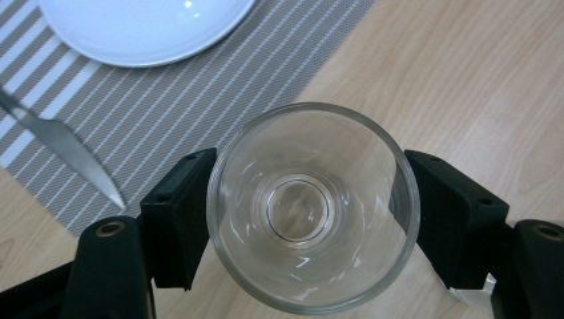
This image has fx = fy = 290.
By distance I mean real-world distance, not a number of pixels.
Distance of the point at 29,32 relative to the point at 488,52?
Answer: It comes to 38.7 cm.
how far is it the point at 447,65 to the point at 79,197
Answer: About 30.7 cm apart.
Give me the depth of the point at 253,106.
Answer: The depth is 22.8 cm.
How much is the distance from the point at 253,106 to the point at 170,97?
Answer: Estimated: 6.8 cm.
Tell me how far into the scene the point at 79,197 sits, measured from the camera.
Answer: About 22.4 cm from the camera.
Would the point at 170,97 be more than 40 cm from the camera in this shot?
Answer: no
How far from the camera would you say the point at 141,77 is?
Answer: I'd say 23.8 cm.
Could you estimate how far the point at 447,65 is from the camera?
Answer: Maybe 22.5 cm.
